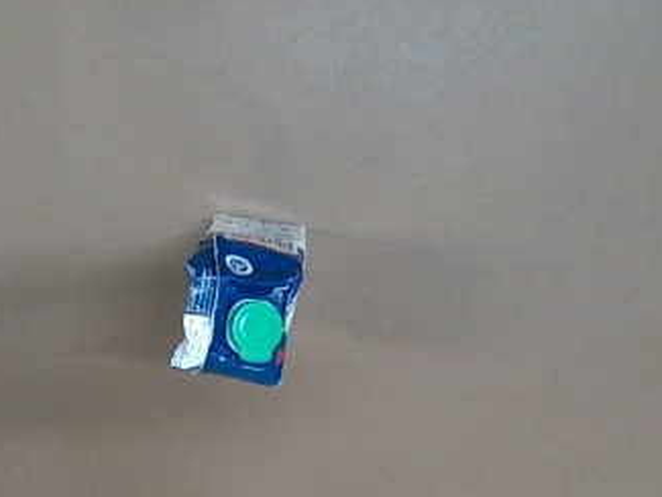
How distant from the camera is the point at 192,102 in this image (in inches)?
24.51

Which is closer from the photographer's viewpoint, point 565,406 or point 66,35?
point 66,35

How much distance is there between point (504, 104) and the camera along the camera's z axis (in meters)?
0.641

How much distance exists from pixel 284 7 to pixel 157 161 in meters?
0.155

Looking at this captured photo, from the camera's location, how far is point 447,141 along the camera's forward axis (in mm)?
642

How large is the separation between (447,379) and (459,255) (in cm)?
10.6

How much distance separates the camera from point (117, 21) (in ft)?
1.998

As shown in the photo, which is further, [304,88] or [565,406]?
[565,406]

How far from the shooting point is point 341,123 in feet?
2.079

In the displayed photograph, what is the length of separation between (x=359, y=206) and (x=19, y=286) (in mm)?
289

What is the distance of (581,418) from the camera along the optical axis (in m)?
0.685

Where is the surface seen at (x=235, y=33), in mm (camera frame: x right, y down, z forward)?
(-75, -167, 617)

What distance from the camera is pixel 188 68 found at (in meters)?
0.619

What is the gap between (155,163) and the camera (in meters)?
0.628

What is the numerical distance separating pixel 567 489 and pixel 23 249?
19.96 inches

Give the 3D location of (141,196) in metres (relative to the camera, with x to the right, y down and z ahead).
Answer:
(-0.154, -0.042, 0.631)

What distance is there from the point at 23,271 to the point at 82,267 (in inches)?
1.97

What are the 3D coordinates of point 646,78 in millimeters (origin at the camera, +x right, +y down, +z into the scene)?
(244, -132, 645)

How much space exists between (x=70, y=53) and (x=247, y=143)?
0.156 meters

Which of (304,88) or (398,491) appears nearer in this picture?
(304,88)

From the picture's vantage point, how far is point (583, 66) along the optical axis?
0.641 metres
